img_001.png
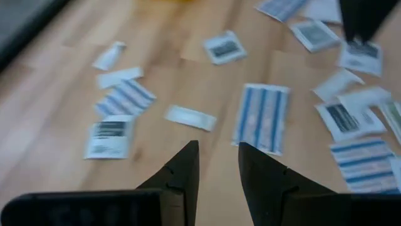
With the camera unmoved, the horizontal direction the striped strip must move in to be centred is left.
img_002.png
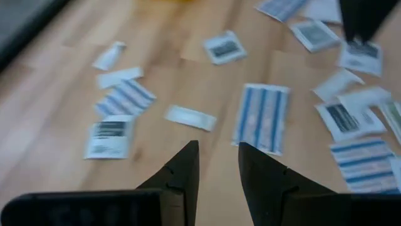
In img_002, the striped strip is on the right.
